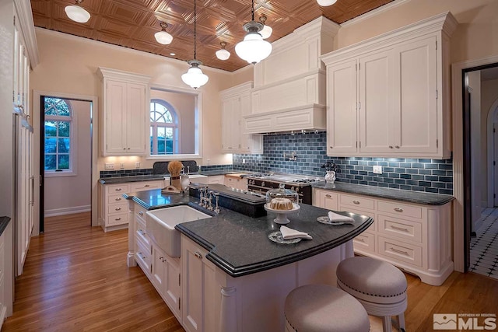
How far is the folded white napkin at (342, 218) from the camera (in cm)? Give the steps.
Edges: (327, 213), (354, 221)
True span ≈ 19.7 cm
Span in the image = √((354 − 327)² + (221 − 213)²) = 28 px
Focal length ≈ 260 px
Depth = focal length × true span / span in the image = 260 × 19.7 / 28 = 182.9 cm
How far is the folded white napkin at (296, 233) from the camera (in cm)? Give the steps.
Edges: (279, 229), (312, 239)
True span ≈ 19.6 cm
Span in the image = √((312 − 279)² + (239 − 229)²) = 34 px
Depth = focal length × true span / span in the image = 260 × 19.6 / 34 = 149.9 cm
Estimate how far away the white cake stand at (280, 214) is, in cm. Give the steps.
Edges: (264, 208), (300, 208)
True span ≈ 25.0 cm
Span in the image = 300 − 264 = 36 px
Depth = focal length × true span / span in the image = 260 × 25.0 / 36 = 180.6 cm
